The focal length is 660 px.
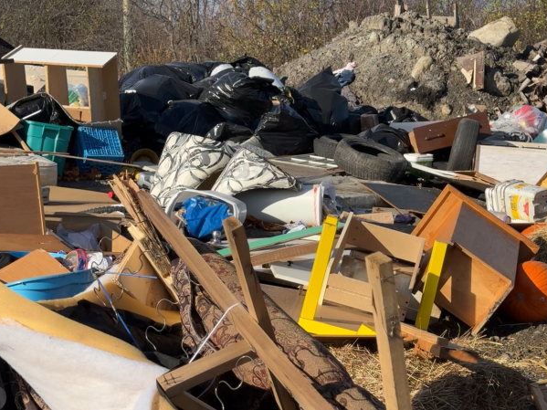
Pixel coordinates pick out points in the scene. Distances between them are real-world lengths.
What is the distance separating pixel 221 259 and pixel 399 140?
229 inches

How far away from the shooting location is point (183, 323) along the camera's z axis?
2870mm

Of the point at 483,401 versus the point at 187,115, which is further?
the point at 187,115

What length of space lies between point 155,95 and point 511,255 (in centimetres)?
607

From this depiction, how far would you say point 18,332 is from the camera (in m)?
2.24

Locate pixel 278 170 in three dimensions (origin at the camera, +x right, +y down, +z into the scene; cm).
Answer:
(4, -29, 560)

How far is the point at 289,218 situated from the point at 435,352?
243cm

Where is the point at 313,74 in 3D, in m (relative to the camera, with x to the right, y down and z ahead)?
(0.78, -2.54, 12.88)

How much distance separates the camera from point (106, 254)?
14.4ft

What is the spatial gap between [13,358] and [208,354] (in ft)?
2.18

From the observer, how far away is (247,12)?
16.9 meters

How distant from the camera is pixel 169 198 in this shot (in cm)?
553

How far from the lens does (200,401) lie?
2146 millimetres

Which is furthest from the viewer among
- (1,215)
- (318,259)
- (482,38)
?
(482,38)

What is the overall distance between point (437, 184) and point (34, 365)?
5.92 meters

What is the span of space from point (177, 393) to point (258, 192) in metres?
3.67

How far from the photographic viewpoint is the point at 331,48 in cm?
1347

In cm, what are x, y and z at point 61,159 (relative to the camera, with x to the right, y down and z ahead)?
(-225, -49, 717)

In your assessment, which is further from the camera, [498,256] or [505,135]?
[505,135]

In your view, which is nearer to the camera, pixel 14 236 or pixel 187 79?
pixel 14 236

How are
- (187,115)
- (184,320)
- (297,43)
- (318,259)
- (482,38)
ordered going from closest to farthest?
(184,320)
(318,259)
(187,115)
(482,38)
(297,43)

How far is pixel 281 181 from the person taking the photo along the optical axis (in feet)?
18.1

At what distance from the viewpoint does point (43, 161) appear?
655cm
